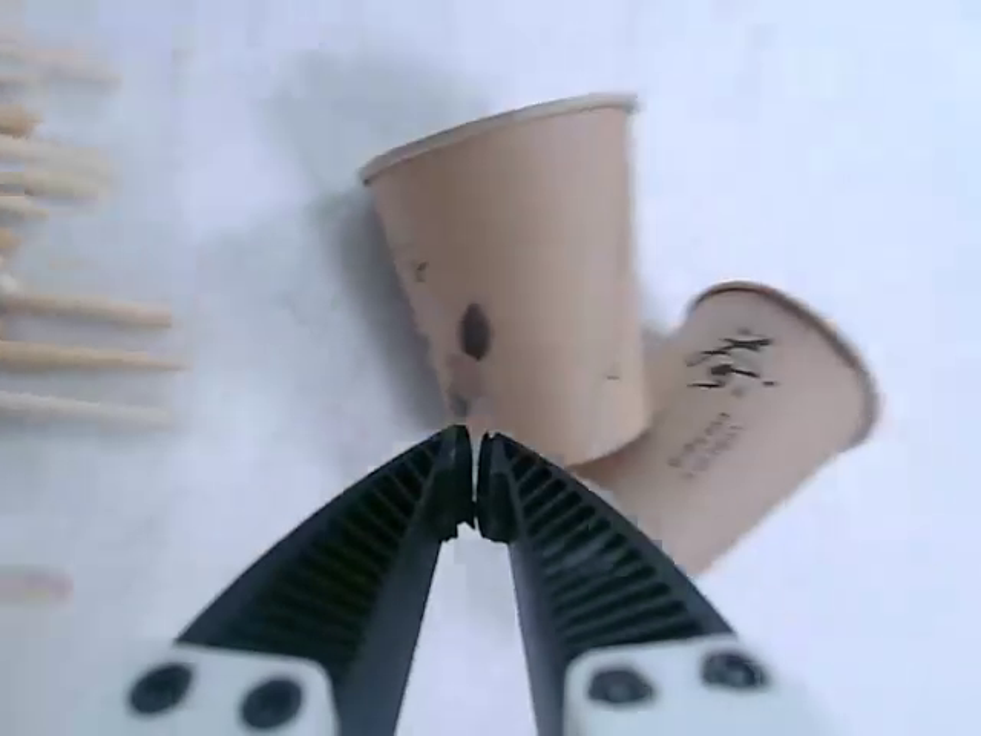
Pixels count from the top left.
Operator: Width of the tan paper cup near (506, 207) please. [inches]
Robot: 2.3 inches
